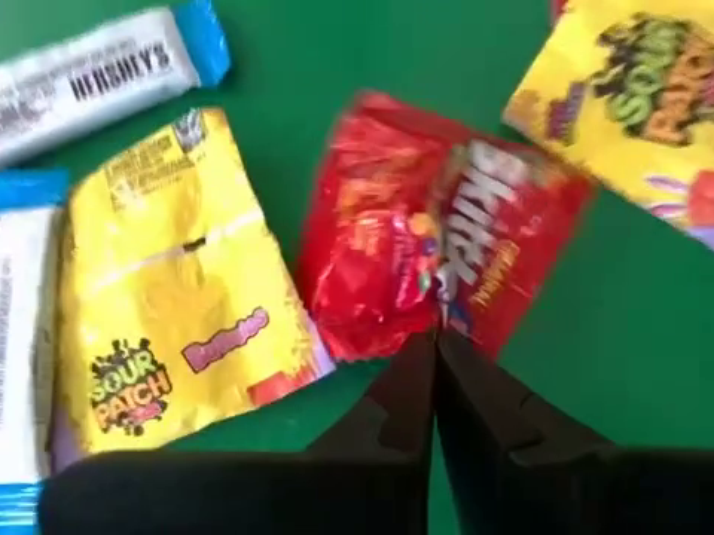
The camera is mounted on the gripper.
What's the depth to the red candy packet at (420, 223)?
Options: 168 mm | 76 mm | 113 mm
113 mm
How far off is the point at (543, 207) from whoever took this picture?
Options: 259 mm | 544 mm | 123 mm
123 mm
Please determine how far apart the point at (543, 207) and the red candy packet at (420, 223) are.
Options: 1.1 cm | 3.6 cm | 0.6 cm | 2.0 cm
3.6 cm
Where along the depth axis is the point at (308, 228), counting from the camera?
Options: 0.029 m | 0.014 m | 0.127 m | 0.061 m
0.127 m
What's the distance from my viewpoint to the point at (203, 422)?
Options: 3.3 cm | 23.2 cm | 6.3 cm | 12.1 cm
12.1 cm
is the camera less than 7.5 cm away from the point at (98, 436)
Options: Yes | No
No
